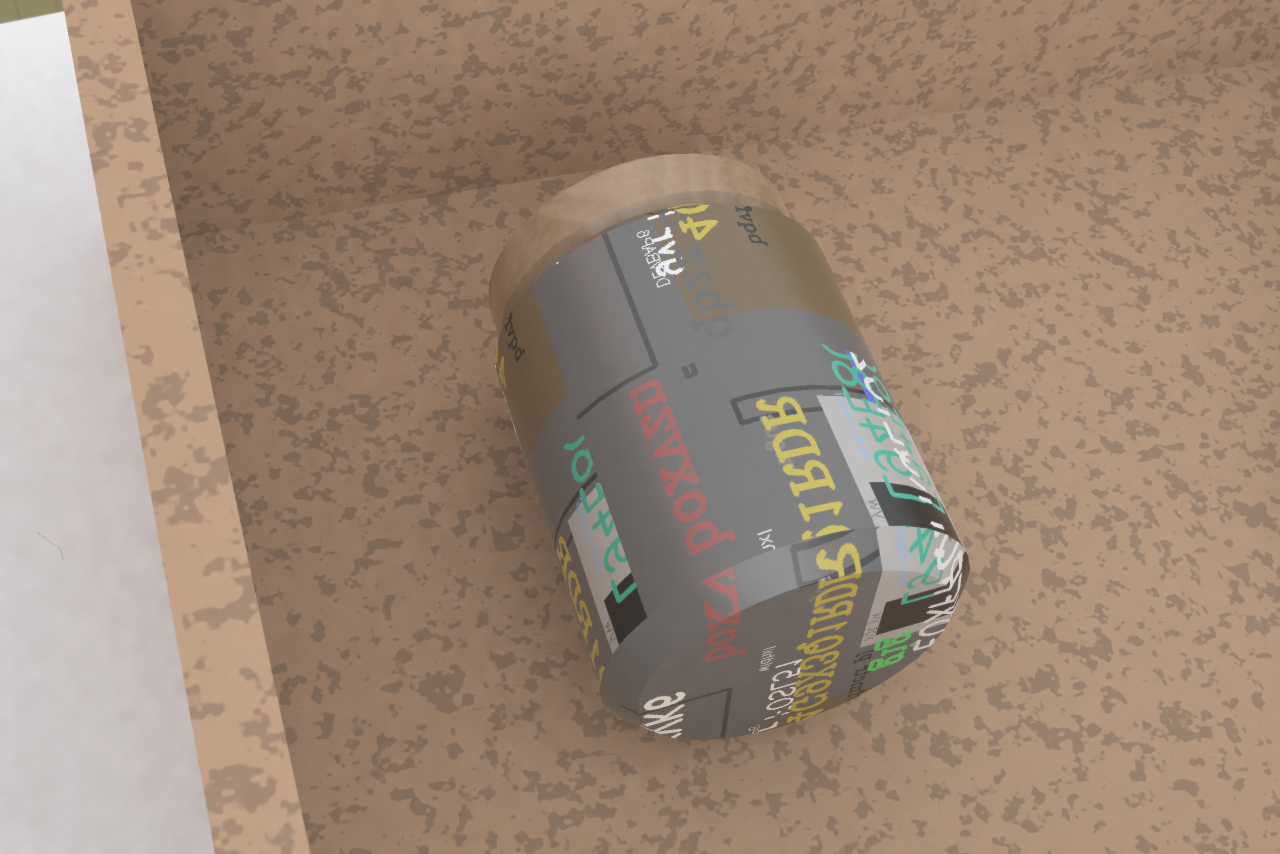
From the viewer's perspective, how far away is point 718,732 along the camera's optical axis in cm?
35.0

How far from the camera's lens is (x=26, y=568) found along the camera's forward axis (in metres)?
0.372

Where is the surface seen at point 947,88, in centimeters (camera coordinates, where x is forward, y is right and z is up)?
(47.3, 8.8, 9.7)

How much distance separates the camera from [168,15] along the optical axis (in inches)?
14.48

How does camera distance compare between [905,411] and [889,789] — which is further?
[905,411]

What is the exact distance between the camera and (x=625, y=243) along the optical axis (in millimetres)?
340

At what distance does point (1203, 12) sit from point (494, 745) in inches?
11.80

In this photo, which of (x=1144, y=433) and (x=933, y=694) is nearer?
(x=933, y=694)

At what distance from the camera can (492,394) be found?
408 millimetres

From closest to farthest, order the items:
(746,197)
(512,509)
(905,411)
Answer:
(746,197) < (512,509) < (905,411)

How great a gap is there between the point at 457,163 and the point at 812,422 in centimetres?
16.0

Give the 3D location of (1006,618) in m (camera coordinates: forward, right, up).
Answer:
(0.387, 0.086, -0.045)

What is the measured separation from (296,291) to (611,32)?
0.339ft

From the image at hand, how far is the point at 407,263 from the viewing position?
0.429 m

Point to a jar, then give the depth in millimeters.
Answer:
[715,452], 312 millimeters

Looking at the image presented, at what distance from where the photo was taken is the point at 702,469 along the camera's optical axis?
1.019 ft

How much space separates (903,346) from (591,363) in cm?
12.6

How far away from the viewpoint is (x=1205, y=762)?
0.371m
